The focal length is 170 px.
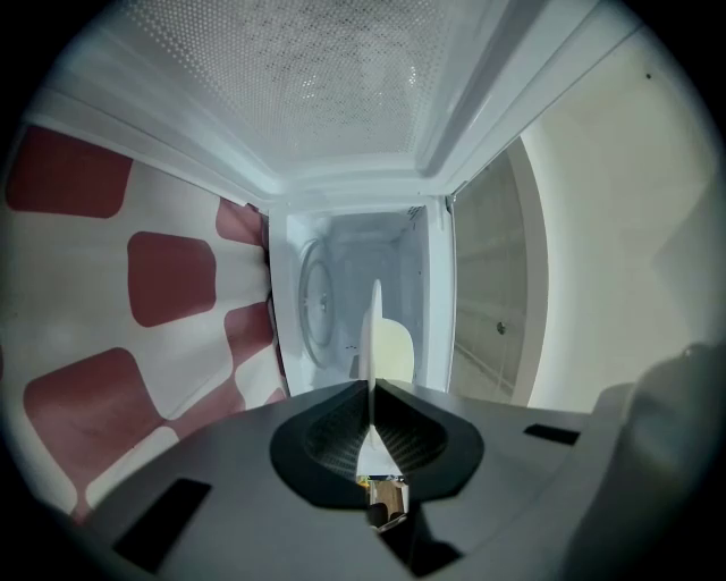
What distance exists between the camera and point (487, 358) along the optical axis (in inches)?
123.86

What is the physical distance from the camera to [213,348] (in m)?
0.129

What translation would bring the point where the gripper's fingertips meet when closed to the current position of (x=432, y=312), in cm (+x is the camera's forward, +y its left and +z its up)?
(9.6, -7.7, 3.0)

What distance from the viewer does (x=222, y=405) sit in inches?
4.90

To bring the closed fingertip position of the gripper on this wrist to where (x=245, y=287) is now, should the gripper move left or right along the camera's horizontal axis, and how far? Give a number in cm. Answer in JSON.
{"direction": "left", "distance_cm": 15.1}

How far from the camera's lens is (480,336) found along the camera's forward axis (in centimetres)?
347.9

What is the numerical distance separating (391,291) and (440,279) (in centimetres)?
26.1

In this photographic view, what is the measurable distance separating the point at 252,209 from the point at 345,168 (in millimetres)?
137

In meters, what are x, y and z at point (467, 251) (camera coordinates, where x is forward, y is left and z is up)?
(3.867, -2.582, 1.071)

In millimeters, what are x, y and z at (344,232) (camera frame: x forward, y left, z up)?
(377, 47, 141)

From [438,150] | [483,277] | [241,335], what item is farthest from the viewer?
[483,277]

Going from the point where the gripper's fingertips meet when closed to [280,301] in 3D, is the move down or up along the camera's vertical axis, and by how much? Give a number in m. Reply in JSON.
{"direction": "up", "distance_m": 0.044}

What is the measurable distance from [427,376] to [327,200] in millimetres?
261

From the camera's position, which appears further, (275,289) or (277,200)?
(275,289)

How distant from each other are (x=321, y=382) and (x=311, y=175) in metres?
0.312

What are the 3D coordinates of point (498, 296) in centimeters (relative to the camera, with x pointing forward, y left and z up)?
(284.0, -258.9, -5.4)

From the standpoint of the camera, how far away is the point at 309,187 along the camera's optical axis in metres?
0.159

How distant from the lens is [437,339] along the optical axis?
209 mm

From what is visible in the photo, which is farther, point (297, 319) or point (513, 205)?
point (513, 205)

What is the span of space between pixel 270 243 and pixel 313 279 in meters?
0.096

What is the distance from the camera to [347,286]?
1.524ft

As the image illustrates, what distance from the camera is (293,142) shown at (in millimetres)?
99

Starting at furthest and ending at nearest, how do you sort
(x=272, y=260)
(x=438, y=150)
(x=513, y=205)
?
1. (x=513, y=205)
2. (x=272, y=260)
3. (x=438, y=150)

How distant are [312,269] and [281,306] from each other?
9.0 cm

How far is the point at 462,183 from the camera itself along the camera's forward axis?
0.469 feet

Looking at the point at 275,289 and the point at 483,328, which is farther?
the point at 483,328

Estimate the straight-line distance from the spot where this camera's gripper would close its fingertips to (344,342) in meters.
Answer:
0.363
